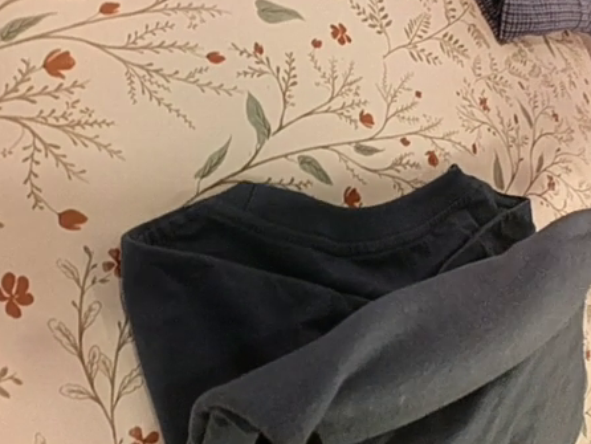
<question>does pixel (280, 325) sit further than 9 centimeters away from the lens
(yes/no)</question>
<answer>Yes.</answer>
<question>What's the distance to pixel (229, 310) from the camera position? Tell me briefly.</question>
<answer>The distance between the lens and pixel (229, 310) is 18.6 centimeters.</answer>
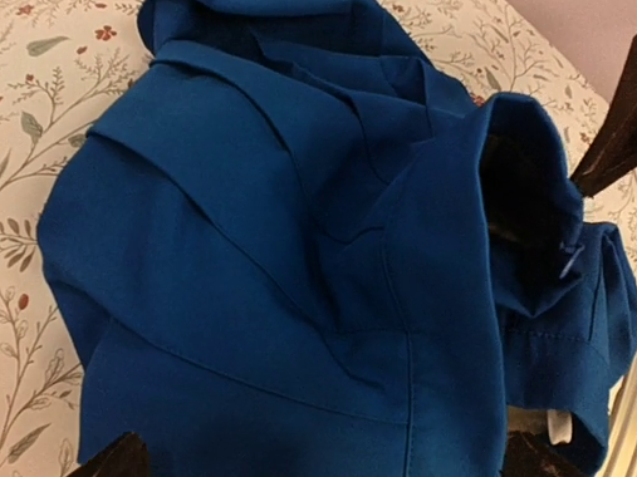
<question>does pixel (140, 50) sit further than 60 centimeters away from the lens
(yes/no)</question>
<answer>No.</answer>
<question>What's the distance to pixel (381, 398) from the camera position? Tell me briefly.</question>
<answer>The distance between the lens and pixel (381, 398) is 15.3 centimeters.</answer>
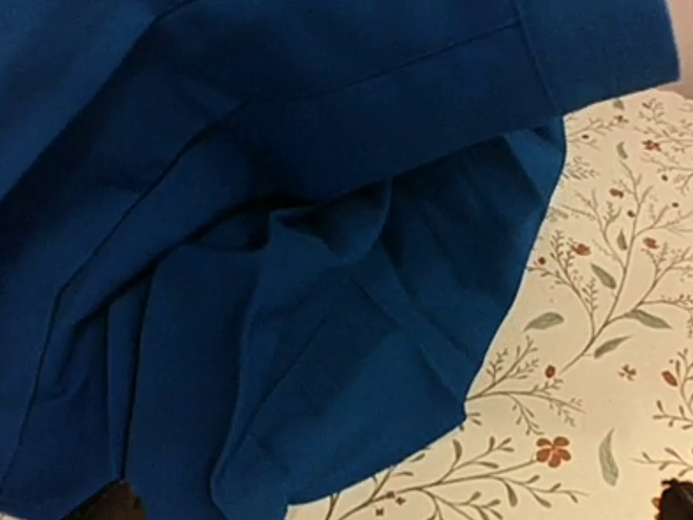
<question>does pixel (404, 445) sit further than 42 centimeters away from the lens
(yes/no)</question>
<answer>No.</answer>
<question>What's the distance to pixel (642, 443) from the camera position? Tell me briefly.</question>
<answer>The distance between the lens and pixel (642, 443) is 26.3 centimeters.</answer>
